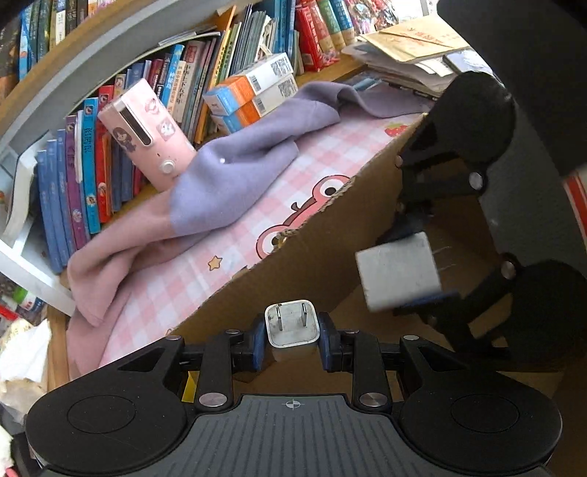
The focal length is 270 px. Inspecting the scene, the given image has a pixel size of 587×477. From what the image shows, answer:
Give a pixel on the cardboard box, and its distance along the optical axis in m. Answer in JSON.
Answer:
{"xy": [322, 253], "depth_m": 0.176}

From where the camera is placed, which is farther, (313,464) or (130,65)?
(130,65)

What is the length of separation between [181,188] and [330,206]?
22.2cm

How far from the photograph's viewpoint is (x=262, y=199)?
351 millimetres

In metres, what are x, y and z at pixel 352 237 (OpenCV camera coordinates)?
(0.040, -0.011, 0.187)

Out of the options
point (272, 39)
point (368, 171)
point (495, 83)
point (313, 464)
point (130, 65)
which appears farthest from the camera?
point (272, 39)

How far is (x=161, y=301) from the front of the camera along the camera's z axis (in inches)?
12.40

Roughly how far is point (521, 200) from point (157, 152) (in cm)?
38.6

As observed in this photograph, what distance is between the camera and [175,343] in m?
0.09

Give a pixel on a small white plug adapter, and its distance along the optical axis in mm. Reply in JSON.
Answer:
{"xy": [292, 324], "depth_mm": 134}

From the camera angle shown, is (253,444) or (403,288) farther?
(403,288)

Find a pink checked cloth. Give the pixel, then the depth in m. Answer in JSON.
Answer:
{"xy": [206, 264], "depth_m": 0.322}

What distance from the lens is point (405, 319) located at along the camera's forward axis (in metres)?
0.21

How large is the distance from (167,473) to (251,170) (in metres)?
0.33

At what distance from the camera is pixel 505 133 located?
7.2 cm

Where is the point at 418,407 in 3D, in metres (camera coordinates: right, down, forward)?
(0.030, 0.037, 0.053)

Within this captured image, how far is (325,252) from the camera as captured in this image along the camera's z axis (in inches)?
6.99

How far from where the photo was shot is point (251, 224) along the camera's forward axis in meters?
0.33

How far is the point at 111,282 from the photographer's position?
299 mm

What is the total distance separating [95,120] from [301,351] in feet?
1.43
